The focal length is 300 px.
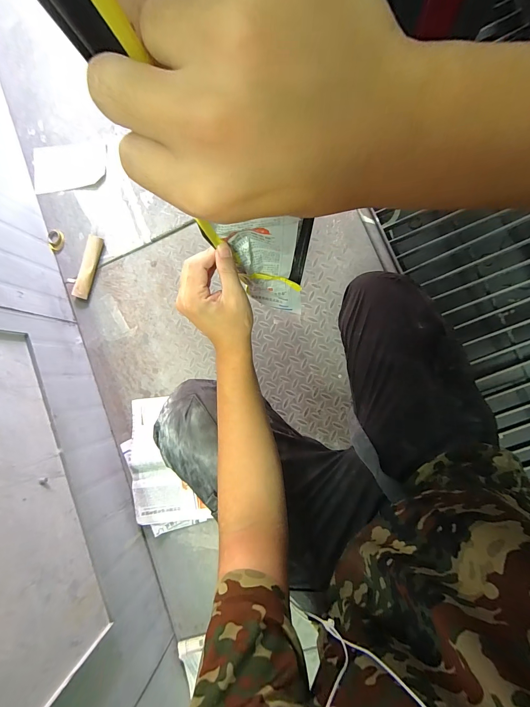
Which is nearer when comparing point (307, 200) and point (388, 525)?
point (307, 200)

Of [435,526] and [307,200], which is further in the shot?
[435,526]

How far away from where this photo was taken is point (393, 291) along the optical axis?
0.529 m

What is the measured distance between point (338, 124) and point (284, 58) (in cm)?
2.8

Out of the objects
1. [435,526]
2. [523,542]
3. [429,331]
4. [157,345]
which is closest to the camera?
[523,542]

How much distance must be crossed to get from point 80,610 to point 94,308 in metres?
0.739

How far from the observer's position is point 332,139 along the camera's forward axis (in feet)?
0.371

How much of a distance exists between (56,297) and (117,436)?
449 mm

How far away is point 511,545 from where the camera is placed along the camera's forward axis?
0.761ft

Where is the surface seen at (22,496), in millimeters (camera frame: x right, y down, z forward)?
(-433, 254, 535)

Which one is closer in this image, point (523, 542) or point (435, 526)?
point (523, 542)

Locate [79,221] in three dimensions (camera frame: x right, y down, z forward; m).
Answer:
(-0.575, -0.411, 0.932)

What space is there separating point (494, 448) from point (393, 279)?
1.021 feet

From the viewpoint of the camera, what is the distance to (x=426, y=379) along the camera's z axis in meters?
0.463

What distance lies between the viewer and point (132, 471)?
0.842 meters

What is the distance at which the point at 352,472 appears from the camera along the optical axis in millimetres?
465

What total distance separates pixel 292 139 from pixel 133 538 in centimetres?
98.2

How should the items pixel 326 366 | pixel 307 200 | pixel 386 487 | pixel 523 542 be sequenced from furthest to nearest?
pixel 326 366 → pixel 386 487 → pixel 523 542 → pixel 307 200

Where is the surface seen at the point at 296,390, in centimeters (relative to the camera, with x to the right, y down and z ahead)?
(8.5, 9.9, 81.5)

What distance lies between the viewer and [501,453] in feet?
1.403

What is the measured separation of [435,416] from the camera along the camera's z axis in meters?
0.448

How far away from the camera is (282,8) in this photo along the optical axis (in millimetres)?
87

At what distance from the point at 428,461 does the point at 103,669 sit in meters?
0.779
